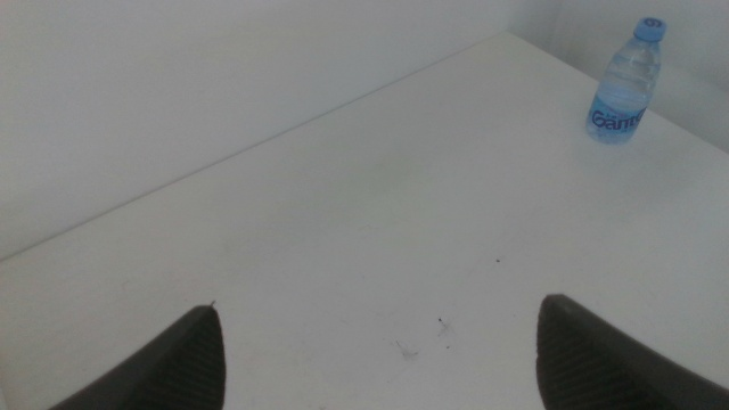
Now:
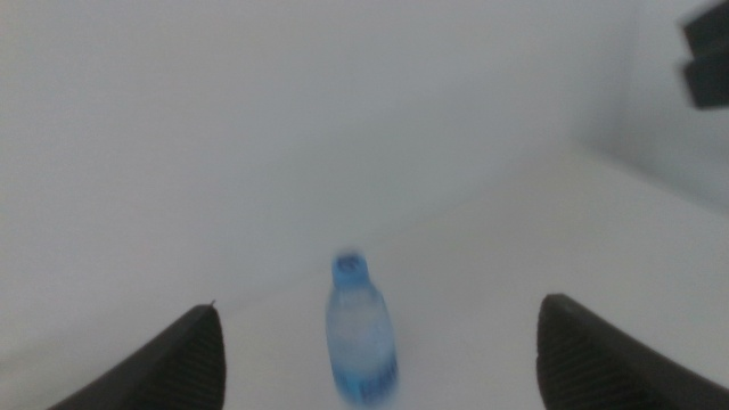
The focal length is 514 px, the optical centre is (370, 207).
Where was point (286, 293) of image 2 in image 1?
[223, 169]
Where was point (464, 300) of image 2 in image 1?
[393, 175]
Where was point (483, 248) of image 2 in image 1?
[414, 127]
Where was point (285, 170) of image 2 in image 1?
[215, 44]
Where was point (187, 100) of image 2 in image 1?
out of view
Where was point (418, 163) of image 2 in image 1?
[353, 39]
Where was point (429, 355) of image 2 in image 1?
[360, 226]
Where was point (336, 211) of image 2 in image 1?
[270, 88]
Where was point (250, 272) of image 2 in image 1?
[185, 149]
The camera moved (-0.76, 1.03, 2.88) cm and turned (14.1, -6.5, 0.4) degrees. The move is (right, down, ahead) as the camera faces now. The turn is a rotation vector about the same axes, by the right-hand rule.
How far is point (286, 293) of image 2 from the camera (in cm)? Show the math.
Match in image 1: (223, 169)
Lens distortion: small
With the camera's turn undone = (223, 169) rotated by (-14.1, 6.5, -0.4) degrees = (283, 297)
Disparity in y = 297 − 293 = 4 px, too small to triangulate
Depth ≈ 66.5 cm
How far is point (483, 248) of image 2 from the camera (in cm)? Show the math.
Match in image 1: (414, 127)
Lens distortion: small
With the camera's turn undone = (414, 127) rotated by (-14.1, 6.5, -0.4) degrees = (473, 254)
Disparity in x = 473 − 483 = -10 px
Pixels from centre = 473 − 370 = 103 px
Depth = (focal length × move right − pixels from centre × move ahead) / disparity = (514 × (-0.76) − 103 × 2.88) / (-10) = (-390.64 − 296.64) / (-10) = -687.28 / (-10) = 68.7 cm
